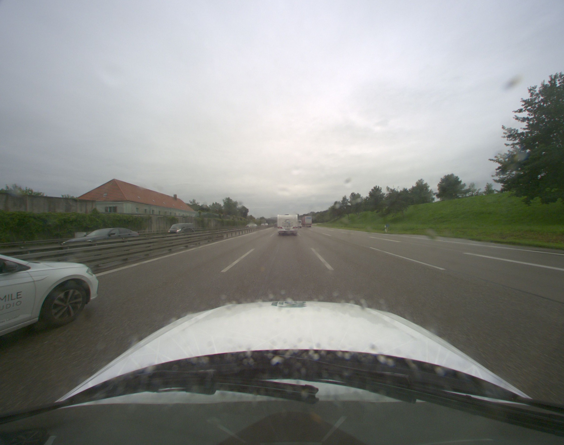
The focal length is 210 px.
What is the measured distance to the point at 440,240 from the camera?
16023 millimetres

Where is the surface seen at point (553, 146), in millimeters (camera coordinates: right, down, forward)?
(22119, -6059, 17442)

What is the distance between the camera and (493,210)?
2791cm

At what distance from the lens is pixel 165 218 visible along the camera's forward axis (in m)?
48.2

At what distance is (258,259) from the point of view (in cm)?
881

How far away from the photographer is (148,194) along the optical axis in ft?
182

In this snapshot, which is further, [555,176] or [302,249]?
[555,176]

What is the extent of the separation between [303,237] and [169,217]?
39.4 metres

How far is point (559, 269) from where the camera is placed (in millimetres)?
6354

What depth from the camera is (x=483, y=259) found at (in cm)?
834

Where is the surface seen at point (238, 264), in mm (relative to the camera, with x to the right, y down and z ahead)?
(-1777, 1580, 7872)

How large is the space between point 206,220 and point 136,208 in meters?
27.7

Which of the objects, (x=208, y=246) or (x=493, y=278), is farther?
(x=208, y=246)

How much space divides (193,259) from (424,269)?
861 cm

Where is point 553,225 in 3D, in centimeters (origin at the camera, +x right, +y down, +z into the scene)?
(2145, 33, 1692)

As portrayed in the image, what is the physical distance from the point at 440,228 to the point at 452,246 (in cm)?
1436

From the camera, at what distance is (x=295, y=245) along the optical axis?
45.4ft

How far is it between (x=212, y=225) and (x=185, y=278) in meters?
76.8

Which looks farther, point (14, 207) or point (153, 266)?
point (14, 207)

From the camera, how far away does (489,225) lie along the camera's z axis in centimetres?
2065

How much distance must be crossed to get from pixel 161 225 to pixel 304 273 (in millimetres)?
49685

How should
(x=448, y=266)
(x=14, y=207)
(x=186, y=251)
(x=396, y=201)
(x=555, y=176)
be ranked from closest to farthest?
(x=448, y=266), (x=186, y=251), (x=555, y=176), (x=14, y=207), (x=396, y=201)

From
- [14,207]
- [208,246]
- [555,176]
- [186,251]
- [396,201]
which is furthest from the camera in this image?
[396,201]
